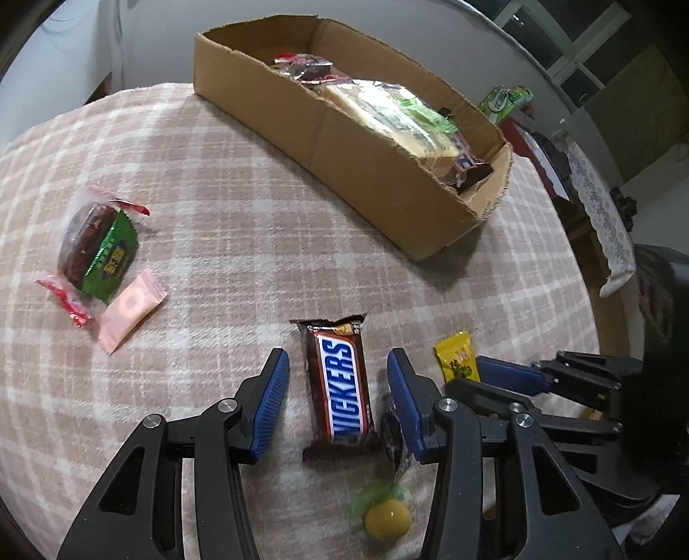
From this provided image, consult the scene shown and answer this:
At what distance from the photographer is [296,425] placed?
11.9 cm

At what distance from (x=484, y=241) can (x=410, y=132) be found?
0.395 feet

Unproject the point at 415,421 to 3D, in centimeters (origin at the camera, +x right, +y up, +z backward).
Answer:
(2.3, -4.2, -7.2)

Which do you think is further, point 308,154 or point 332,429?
point 308,154

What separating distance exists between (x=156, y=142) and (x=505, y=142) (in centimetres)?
30.3

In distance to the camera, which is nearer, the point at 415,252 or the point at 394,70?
the point at 415,252

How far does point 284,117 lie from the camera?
0.14 m

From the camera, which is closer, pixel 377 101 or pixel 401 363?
pixel 401 363

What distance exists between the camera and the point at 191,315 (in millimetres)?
120

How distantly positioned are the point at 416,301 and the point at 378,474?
0.364 ft

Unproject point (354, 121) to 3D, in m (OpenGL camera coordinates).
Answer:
(0.007, 0.083, -0.116)

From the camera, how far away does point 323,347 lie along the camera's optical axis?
0.12m

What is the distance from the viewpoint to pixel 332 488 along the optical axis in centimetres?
11.1

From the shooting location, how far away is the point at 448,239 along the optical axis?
0.14 m

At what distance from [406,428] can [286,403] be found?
66mm

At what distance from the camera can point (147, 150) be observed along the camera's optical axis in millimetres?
137

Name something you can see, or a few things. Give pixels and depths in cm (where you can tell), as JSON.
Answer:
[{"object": "pink packet", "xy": [129, 310], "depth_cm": 10.6}, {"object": "round yellow sweet", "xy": [386, 520]}, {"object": "green-labelled cake", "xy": [97, 250]}, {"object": "cardboard box", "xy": [366, 172], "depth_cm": 14.1}, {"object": "chocolate bar", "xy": [340, 386], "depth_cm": 11.2}, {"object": "pink checked cloth", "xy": [215, 194], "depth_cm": 14.6}]

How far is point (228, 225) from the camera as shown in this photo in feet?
0.47
